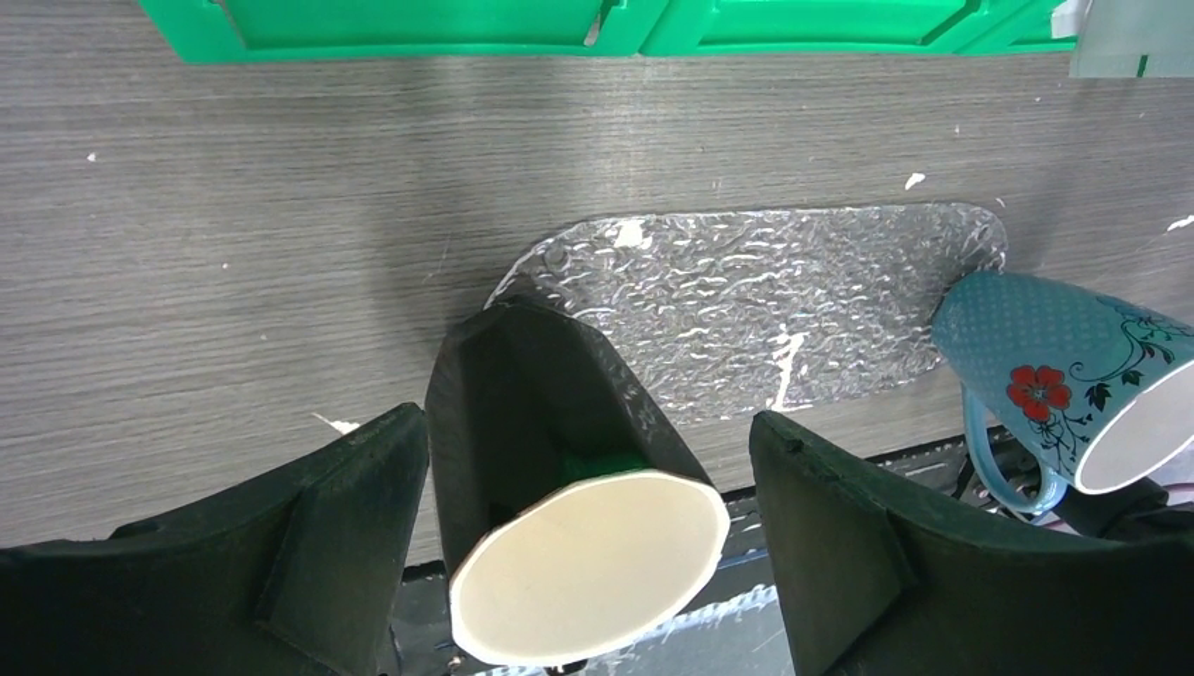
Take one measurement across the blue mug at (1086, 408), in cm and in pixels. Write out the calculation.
True size ~ 10.2 cm
Edges: (1045, 280), (1113, 489)
Size in the image = sqrt((1113 - 1045)**2 + (489 - 280)**2) = 220 px
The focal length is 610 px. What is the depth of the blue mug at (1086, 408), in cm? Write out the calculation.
Distance = focal length * true size / size in the image = 610 * 10.2 / 220 = 28.3 cm
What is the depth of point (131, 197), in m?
0.185
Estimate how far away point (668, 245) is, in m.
0.258
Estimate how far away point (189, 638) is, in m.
0.062
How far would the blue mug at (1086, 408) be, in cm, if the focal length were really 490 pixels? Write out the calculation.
Distance = focal length * true size / size in the image = 490 * 10.2 / 220 = 22.7 cm
